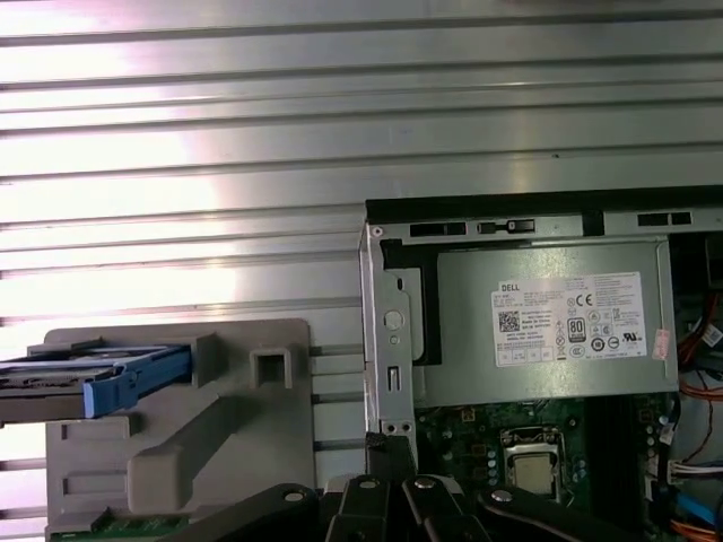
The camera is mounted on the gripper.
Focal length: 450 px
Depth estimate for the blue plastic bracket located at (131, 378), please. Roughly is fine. 24 cm.
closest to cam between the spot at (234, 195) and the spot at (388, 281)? The spot at (388, 281).
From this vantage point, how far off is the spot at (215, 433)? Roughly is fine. 32 cm.
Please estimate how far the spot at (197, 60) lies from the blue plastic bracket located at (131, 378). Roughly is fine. 28 cm.
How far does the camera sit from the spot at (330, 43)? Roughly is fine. 38 cm.
